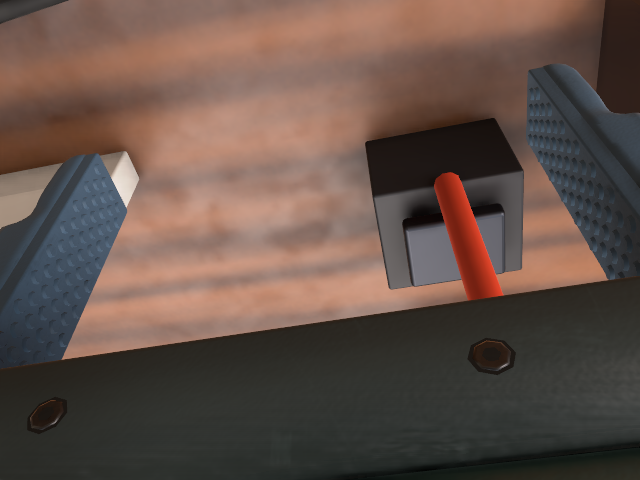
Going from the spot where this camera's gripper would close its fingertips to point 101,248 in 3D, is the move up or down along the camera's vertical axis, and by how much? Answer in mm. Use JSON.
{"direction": "down", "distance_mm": 27}

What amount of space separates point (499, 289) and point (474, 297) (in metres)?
0.012

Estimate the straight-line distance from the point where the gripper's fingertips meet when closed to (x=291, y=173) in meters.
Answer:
0.265

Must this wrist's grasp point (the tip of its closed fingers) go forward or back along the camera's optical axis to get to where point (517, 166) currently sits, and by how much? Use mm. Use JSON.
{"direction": "forward", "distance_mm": 186}

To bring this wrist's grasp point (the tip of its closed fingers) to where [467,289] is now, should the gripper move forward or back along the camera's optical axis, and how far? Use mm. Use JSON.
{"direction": "forward", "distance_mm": 114}

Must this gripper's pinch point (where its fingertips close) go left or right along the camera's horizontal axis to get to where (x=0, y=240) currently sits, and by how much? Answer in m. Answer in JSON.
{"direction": "left", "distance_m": 0.067}

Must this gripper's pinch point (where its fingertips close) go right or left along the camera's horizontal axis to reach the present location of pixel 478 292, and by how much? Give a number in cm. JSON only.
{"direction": "right", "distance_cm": 7.4}

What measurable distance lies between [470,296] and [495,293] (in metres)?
0.012

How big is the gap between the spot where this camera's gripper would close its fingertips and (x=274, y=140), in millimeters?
252

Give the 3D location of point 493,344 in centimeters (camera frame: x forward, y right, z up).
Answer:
(6.0, 1.8, -1.1)

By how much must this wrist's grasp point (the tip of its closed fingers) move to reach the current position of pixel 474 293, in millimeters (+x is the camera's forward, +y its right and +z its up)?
(107, 72, -49)

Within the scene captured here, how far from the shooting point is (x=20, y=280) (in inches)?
4.41

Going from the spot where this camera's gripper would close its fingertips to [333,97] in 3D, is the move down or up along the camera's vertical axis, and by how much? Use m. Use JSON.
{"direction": "up", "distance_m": 0.070}

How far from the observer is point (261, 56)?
1.182 ft

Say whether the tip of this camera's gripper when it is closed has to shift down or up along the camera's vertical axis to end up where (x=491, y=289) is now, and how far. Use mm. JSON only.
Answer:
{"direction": "down", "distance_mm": 47}

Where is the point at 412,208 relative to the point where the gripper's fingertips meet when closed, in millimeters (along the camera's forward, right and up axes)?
(198, 59, -6)

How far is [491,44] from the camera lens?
0.357m

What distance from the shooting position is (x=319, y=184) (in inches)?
16.54

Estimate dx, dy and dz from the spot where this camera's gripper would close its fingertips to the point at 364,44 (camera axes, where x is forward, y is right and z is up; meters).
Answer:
(0.205, 0.030, 0.097)
